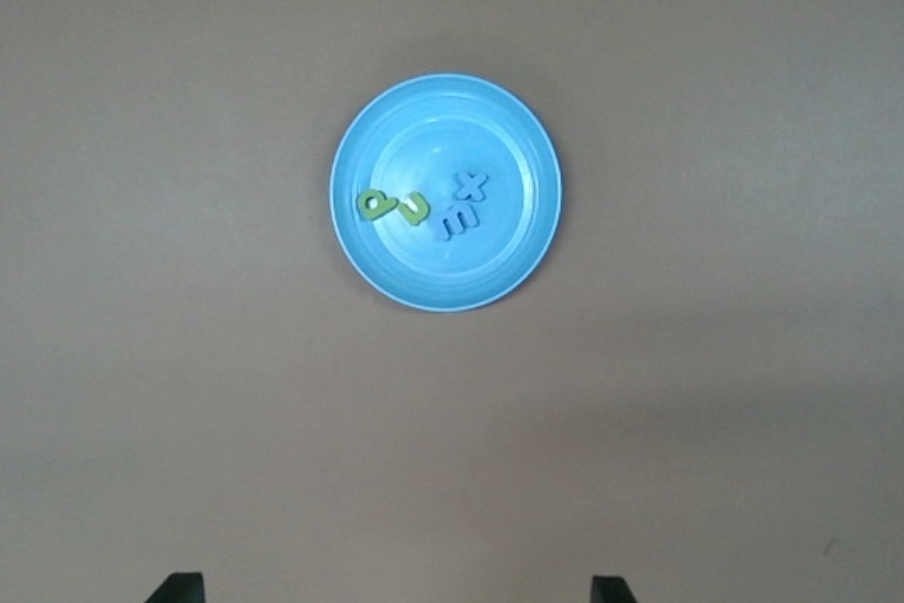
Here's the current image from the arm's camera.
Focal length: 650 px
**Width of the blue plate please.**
About 19.9 centimeters

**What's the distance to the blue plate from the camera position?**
About 57.5 centimeters

